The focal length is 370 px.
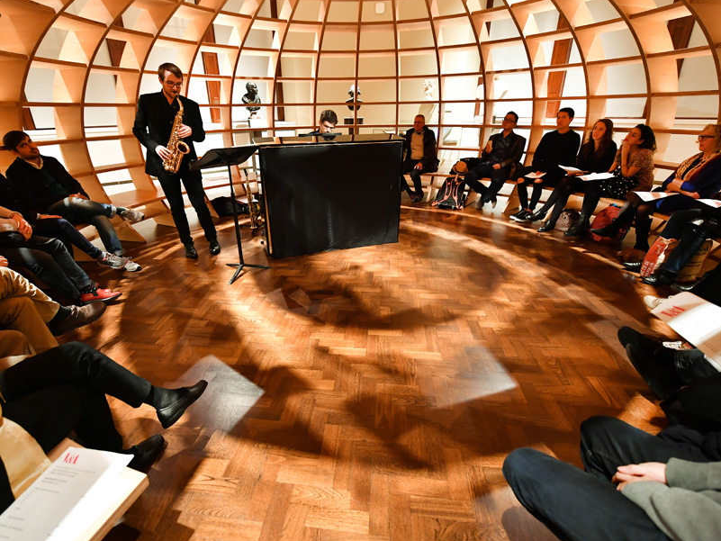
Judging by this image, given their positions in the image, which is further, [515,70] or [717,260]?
[515,70]

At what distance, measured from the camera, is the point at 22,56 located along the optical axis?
3077 millimetres

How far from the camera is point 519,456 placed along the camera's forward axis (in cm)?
121

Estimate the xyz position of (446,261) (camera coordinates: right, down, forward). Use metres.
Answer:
(0.82, -0.10, 3.63)

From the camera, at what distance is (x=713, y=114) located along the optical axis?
6.13 meters

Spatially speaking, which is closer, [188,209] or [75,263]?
[75,263]

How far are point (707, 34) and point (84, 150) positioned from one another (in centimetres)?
641

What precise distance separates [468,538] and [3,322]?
2371 millimetres

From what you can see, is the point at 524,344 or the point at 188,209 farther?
the point at 188,209

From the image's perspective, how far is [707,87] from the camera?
5970mm

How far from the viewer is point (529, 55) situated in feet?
16.4

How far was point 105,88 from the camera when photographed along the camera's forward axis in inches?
276

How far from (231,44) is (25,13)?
256cm

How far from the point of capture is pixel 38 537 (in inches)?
35.3

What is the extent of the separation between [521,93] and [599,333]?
24.7ft

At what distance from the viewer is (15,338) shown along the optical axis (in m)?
1.62

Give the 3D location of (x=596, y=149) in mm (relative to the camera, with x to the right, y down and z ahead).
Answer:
(2727, -1413, 4366)

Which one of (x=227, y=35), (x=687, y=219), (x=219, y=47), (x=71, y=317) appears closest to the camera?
(x=71, y=317)

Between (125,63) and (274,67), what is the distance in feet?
7.35

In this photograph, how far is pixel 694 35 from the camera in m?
6.20

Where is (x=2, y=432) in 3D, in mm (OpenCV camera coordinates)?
(-1005, 452, 986)

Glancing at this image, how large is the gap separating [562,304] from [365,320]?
1537 mm

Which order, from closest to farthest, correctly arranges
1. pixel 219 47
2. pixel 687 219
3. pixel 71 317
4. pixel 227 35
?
pixel 71 317 < pixel 687 219 < pixel 219 47 < pixel 227 35
